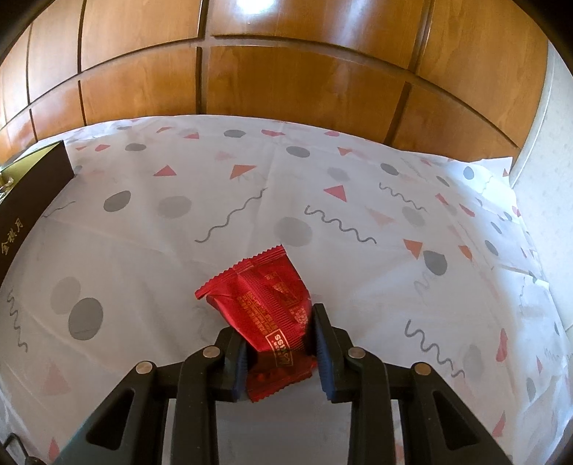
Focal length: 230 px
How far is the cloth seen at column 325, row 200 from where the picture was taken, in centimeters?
around 21.3 centimeters
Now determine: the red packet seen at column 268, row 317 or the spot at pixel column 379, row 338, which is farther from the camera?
the spot at pixel column 379, row 338
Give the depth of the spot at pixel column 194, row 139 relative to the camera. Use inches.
around 10.8 inches
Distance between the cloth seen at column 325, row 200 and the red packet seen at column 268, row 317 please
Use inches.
around 5.7 inches
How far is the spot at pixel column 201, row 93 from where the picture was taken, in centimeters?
around 36.0 centimeters
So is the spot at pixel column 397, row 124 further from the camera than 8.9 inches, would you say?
yes
